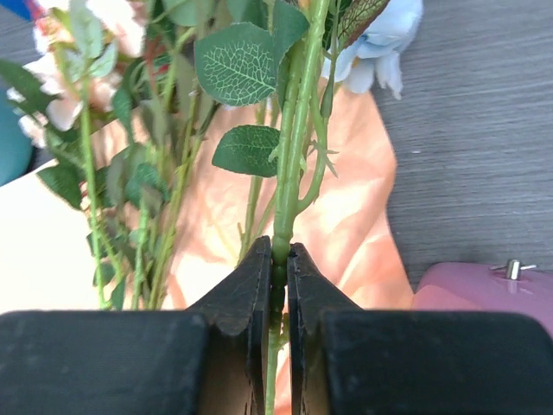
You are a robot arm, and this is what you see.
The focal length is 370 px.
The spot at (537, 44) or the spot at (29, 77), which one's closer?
spot at (537, 44)

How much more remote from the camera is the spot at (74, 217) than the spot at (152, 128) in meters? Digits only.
0.055

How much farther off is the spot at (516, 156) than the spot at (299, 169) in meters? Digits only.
0.088

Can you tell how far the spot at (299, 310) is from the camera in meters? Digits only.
0.080

